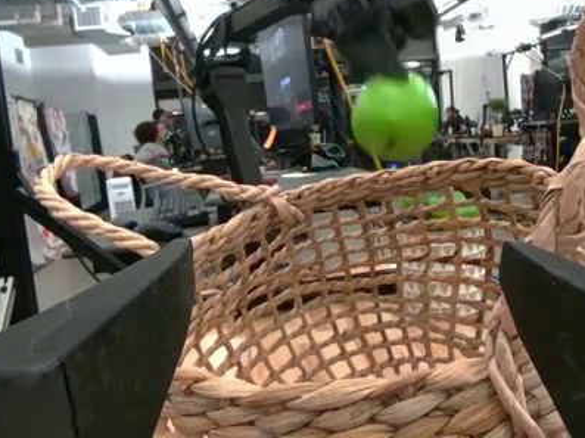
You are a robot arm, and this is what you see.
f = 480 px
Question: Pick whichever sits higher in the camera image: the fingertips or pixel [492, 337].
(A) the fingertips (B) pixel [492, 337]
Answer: A

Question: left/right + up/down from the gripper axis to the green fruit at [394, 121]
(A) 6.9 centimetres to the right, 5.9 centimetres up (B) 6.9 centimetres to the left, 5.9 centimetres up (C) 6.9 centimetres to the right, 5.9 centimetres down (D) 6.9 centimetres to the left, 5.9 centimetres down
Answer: C

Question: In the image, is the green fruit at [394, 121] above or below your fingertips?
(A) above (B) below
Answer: A

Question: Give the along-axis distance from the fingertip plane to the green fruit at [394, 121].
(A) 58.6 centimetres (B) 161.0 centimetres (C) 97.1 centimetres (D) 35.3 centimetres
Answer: D

